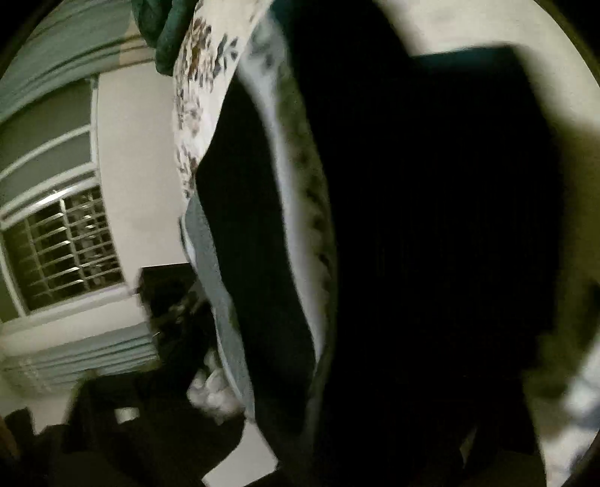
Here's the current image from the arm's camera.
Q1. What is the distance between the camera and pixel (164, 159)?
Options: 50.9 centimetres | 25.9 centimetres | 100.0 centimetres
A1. 100.0 centimetres

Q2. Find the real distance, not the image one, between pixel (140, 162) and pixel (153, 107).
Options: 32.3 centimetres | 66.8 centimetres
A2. 32.3 centimetres

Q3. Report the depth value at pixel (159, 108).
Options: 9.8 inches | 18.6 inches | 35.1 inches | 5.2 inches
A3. 35.1 inches

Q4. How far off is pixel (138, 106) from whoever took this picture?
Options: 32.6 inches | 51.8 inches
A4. 32.6 inches

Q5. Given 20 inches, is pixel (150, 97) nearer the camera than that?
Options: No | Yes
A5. No

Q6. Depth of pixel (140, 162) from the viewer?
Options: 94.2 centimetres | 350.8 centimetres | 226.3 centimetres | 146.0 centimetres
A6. 94.2 centimetres

